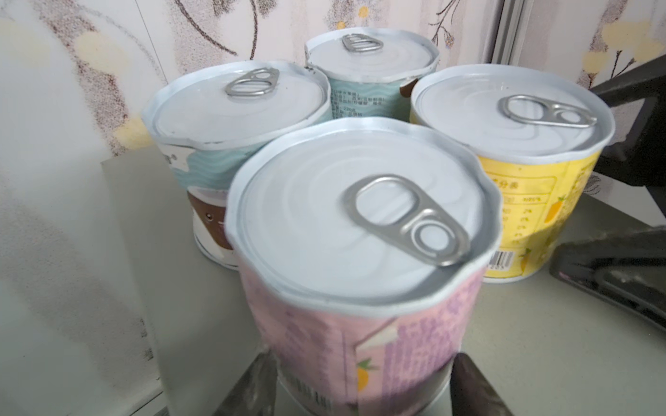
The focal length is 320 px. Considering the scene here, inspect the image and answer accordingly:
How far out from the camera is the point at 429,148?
101 mm

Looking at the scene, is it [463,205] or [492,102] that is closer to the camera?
[463,205]

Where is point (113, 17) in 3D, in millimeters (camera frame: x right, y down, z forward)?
(-179, -147, 270)

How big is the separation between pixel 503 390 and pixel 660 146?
0.145 metres

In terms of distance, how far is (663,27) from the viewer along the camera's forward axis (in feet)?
1.355

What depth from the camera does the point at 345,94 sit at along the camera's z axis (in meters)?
0.150

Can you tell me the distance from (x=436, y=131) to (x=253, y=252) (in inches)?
2.68

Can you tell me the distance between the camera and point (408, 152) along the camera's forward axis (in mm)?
101

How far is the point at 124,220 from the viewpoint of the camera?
181mm

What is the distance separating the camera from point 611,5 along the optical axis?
1.476 feet

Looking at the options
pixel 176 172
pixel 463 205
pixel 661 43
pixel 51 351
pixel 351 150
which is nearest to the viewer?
pixel 463 205

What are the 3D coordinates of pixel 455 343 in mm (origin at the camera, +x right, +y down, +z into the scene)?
(33, 33, 85)

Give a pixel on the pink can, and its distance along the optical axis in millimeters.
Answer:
(360, 256), 72 millimeters

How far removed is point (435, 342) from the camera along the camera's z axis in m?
0.074

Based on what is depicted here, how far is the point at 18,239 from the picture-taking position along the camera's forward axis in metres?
0.311

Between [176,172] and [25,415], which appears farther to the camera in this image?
[25,415]

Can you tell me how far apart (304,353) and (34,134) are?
1.056 ft
